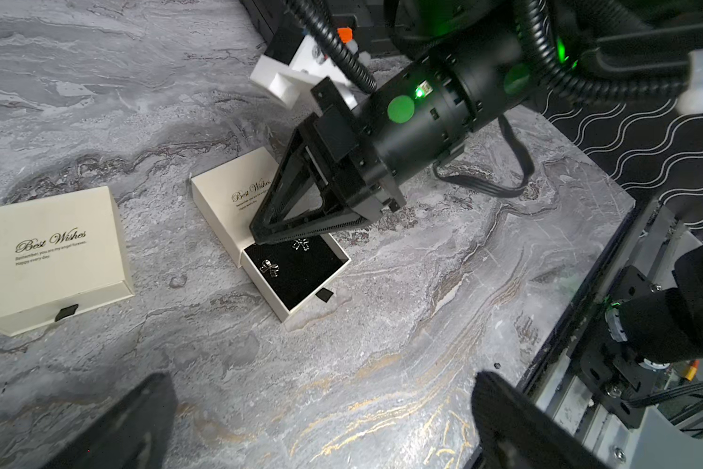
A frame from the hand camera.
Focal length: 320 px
* **range to the closed box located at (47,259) from gripper tips:** 22.9 cm.
